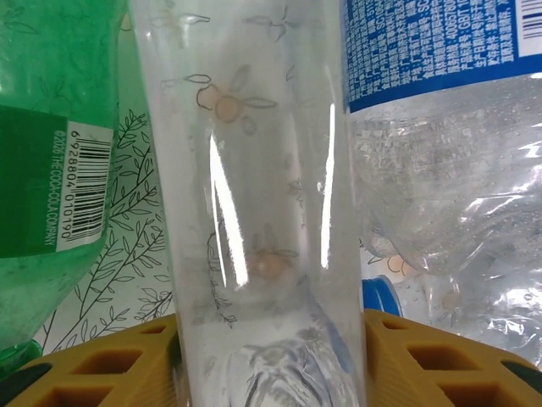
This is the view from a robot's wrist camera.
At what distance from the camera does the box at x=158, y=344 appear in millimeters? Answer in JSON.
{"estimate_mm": null}
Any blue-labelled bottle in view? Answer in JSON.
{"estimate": true}
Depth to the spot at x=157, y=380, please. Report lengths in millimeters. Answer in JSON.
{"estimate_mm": 66}
